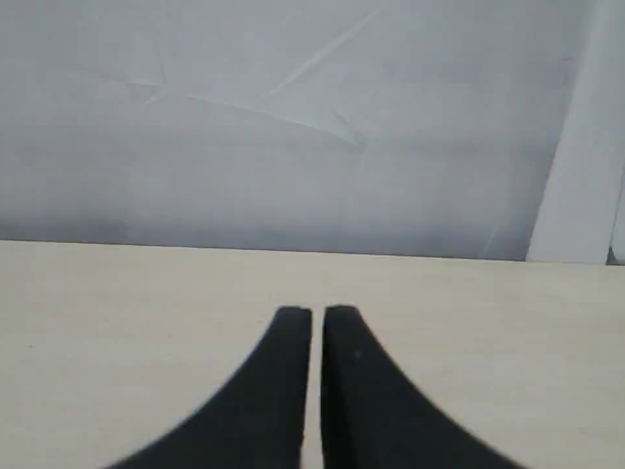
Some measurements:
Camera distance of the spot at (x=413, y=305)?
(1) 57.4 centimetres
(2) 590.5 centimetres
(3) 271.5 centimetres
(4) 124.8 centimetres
1
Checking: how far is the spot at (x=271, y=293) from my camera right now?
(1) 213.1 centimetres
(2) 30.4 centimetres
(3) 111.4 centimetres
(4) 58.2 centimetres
4
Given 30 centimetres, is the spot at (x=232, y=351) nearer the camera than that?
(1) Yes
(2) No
2
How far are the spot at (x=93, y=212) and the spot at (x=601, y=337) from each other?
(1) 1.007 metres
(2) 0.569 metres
2
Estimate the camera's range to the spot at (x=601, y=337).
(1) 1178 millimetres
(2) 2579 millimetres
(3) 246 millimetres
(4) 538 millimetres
4
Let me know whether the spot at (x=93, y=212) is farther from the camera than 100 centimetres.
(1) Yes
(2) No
2
